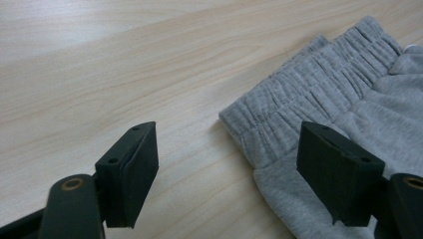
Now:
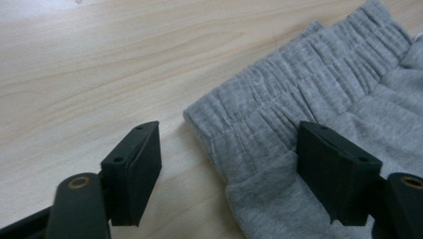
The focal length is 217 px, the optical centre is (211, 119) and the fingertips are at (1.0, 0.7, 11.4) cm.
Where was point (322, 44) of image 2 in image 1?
[323, 60]
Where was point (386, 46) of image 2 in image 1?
[377, 58]
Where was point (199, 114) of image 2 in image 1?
[231, 116]
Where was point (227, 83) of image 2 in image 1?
[252, 91]
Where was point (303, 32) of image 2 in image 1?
[310, 45]
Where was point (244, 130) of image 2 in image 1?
[266, 129]
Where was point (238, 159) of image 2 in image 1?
[262, 151]
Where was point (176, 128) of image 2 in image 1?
[211, 125]
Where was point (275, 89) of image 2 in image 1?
[292, 93]
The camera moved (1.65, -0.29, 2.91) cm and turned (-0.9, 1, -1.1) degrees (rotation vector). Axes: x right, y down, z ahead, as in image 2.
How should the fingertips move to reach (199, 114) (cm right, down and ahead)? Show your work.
In image 1: (231, 116)
Lens distortion: small
Corrected for the turn = (231, 116) rotated by (0.9, -1, 1.1) degrees = (227, 113)
Shift in x = 227 - 199 = 28 px
Pixels from centre = 227 - 211 = 16 px
Depth = (focal length * move right - pixels from centre * move ahead) / shift = (217 * 1.65 - 16 * 2.91) / 28 = (358.05 - 46.56) / 28 = 311.49 / 28 = 11.1 cm
Right of the camera = (x - centre x) * depth / focal length = (199 - 211) * 11.1 / 217 = -0.6 cm
Down from the camera = (y - centre y) * depth / focal length = (114 - 119) * 11.1 / 217 = -0.3 cm
From the fingertips = (right, down, depth) - fingertips = (-0.6, -0.3, 11.1) - (1.0, 0.7, 11.4) = (-1.6, -1.0, -0.3) cm
Between the fingers? maybe
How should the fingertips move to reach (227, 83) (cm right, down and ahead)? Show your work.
In image 1: (252, 91)
Lens distortion: small
Corrected for the turn = (252, 91) rotated by (0.9, -1, 1.1) degrees = (249, 88)
Shift in x = 249 - 227 = 22 px
Pixels from centre = 249 - 211 = 38 px
Depth = (focal length * move right - pixels from centre * move ahead) / shift = (217 * 1.65 - 38 * 2.91) / 22 = (358.05 - 110.58) / 22 = 247.47 / 22 = 11.2 cm
Right of the camera = (x - centre x) * depth / focal length = (227 - 211) * 11.2 / 217 = 0.8 cm
Down from the camera = (y - centre y) * depth / focal length = (83 - 119) * 11.2 / 217 = -1.9 cm
From the fingertips = (right, down, depth) - fingertips = (0.8, -1.9, 11.2) - (1.0, 0.7, 11.4) = (-0.2, -2.6, -0.2) cm
Between the fingers? no
